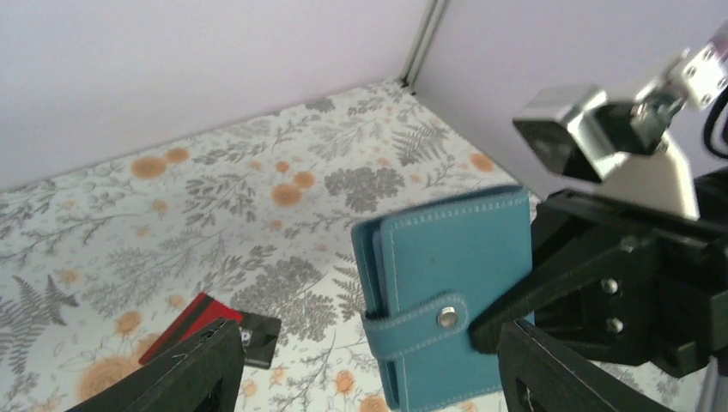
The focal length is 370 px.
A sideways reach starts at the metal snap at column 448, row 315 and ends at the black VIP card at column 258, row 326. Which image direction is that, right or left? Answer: Left
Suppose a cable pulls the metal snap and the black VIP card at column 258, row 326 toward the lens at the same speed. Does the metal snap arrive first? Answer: Yes
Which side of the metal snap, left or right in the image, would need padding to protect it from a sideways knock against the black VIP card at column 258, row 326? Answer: Left
